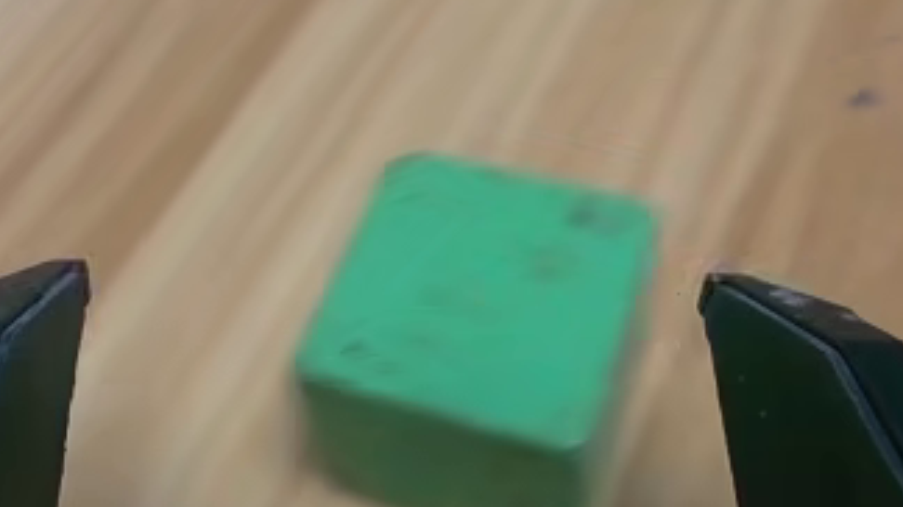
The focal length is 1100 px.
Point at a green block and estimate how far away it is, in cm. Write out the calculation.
Pixel: (464, 355)
Edge pixels: (315, 316), (620, 383)
Apparent span = √((620 − 315)² + (383 − 316)²) = 312 px
Physical span ≈ 3.9 cm
Depth = focal length × physical span ÷ apparent span = 1100 × 3.9 ÷ 312 = 13.8 cm
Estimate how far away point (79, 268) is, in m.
0.118
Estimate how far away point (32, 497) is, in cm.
10.2
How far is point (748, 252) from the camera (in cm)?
18.5
